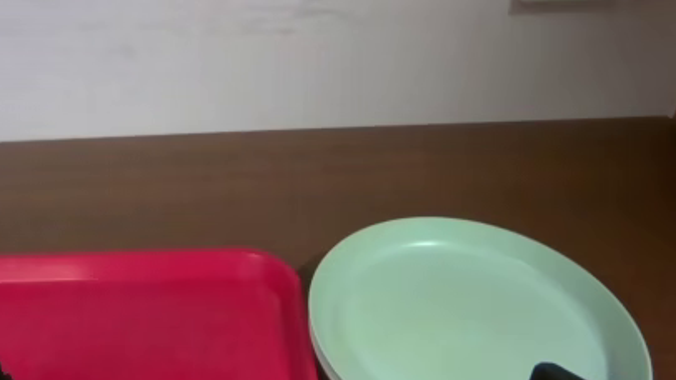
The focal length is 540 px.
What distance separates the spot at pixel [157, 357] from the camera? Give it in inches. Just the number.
12.3
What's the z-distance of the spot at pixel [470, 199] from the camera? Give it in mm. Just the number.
513
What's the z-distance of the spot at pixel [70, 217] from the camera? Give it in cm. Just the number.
44.1
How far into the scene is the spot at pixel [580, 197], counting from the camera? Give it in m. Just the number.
0.526
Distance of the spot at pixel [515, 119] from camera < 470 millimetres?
No.
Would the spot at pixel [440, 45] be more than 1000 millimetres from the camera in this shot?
No.
